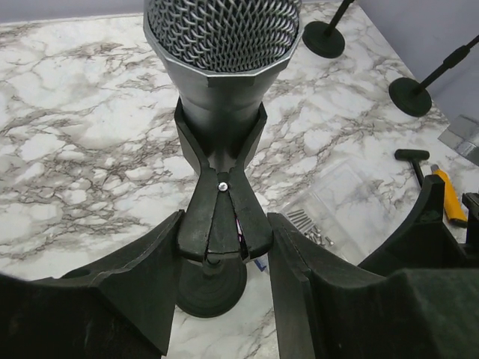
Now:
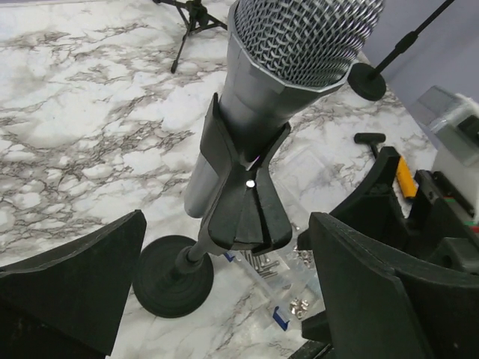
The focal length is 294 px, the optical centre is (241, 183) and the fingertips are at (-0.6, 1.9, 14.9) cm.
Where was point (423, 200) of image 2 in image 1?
[476, 224]
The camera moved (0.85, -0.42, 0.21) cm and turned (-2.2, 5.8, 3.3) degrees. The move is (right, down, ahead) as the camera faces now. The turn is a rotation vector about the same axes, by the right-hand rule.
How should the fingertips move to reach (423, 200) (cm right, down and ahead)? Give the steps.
Match in image 1: (476, 224)
Lens distortion: small
With the camera's turn undone = (476, 224) rotated by (2.2, -5.8, -3.3) degrees = (431, 198)
Parallax in x = 431 − 423 = 8 px, too small to triangulate
Depth ≈ 21.9 cm
Right of the camera = (x − centre x) × depth ÷ focal length = (423 − 241) × 21.9 ÷ 294 = 13.6 cm
Down from the camera = (y − centre y) × depth ÷ focal length = (200 − 183) × 21.9 ÷ 294 = 1.3 cm
From the fingertips = (right, down, depth) − fingertips = (13.6, 1.3, 21.9) − (-0.6, 1.9, 14.9) = (14.2, -0.6, 7.0) cm
Would closing now pinch that exact spot? no
